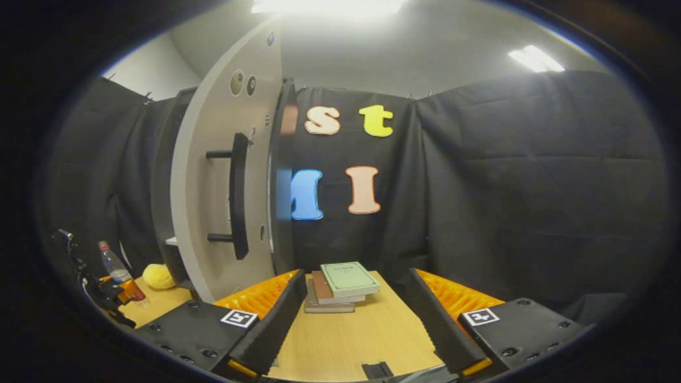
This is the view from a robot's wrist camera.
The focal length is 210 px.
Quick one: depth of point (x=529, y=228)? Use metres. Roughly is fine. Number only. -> 0.55
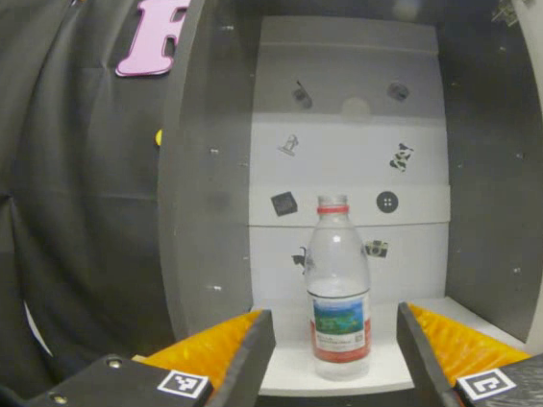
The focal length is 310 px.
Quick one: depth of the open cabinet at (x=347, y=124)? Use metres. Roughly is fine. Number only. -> 0.55
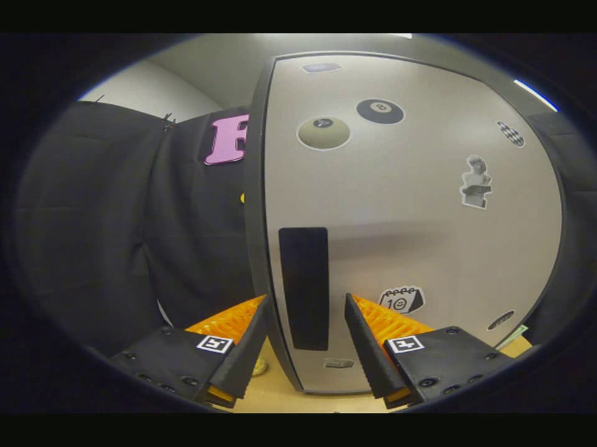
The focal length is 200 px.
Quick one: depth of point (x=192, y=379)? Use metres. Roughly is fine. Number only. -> 0.04
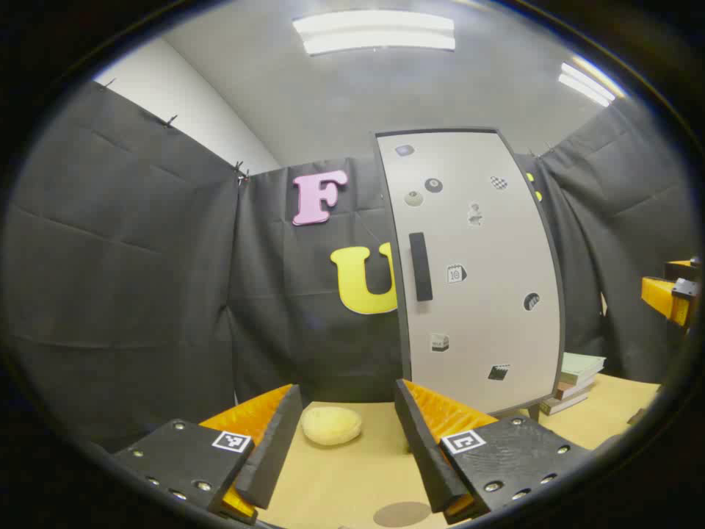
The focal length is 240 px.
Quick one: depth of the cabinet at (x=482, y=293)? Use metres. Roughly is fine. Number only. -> 0.49
